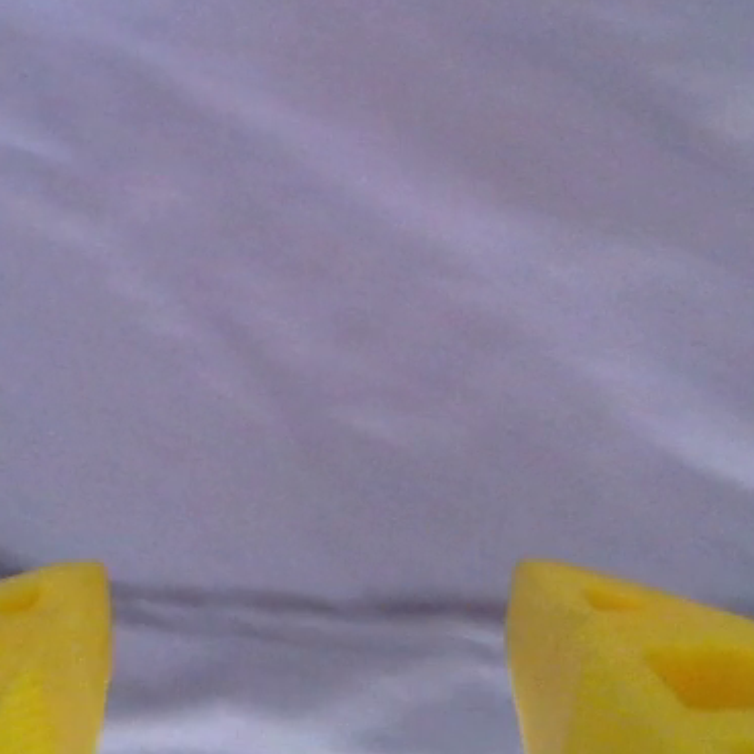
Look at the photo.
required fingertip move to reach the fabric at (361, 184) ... right by 1.1 centimeters, up by 2.2 centimeters and forward by 8.8 centimeters
